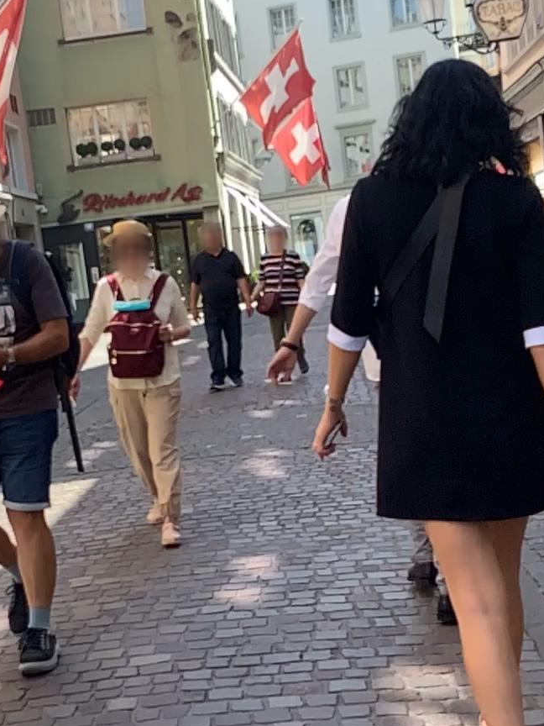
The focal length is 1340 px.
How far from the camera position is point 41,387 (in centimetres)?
453

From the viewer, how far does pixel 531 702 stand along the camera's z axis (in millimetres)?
3689

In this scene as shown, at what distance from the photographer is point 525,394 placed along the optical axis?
9.52ft

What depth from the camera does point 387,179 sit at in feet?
9.93

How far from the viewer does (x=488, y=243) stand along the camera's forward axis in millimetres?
2884

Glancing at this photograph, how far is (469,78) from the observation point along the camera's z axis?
9.60 feet

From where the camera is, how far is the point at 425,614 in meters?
4.57

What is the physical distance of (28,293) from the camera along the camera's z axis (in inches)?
175

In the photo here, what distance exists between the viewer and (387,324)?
295cm
